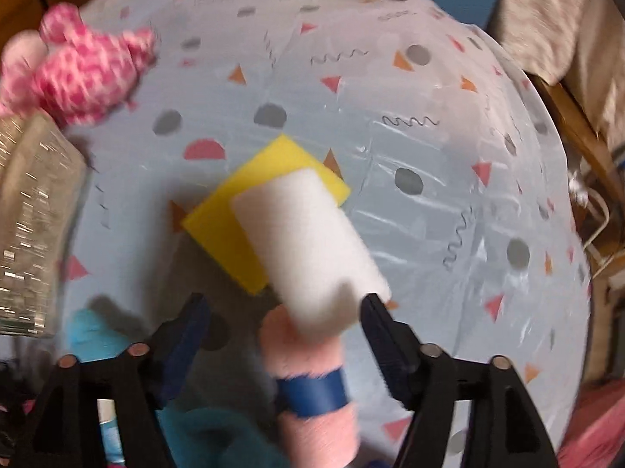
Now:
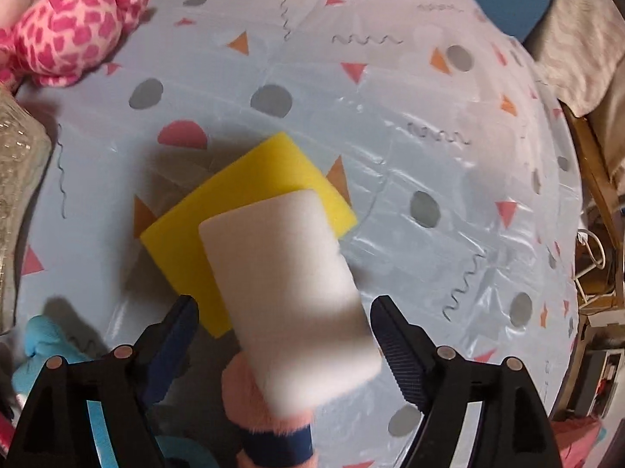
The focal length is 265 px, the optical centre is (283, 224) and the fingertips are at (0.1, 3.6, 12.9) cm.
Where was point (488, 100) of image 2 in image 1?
[449, 84]
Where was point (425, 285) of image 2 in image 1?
[421, 242]
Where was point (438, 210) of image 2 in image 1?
[420, 181]
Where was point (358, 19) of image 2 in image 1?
[329, 40]
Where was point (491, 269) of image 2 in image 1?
[481, 223]
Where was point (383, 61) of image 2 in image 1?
[354, 71]
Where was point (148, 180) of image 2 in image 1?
[179, 187]
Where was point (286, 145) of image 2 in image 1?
[288, 144]
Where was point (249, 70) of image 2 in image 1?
[248, 95]
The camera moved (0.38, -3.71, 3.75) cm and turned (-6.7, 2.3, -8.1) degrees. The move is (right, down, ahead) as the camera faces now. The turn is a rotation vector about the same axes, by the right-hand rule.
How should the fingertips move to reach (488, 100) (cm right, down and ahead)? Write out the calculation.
Match in image 1: (449, 84)
Lens distortion: too large to triangulate
Depth: about 17.6 cm
Right of the camera: about 19.7 cm
Down from the camera: about -12.0 cm
From the fingertips = (right, down, depth) - fingertips = (19.7, -12.0, 17.6) - (0.1, 3.6, 12.9) = (19.6, -15.6, 4.7) cm
Is that point where the fingertips would close? no
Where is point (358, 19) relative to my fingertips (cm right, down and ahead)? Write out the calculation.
Match in image 1: (329, 40)
Lens distortion: too large to triangulate
Depth: about 20.3 cm
Right of the camera: about 7.7 cm
Down from the camera: about -21.1 cm
From the fingertips = (right, down, depth) - fingertips = (7.7, -21.1, 20.3) - (0.1, 3.6, 12.9) = (7.6, -24.7, 7.4) cm
Is that point where the fingertips would close? no
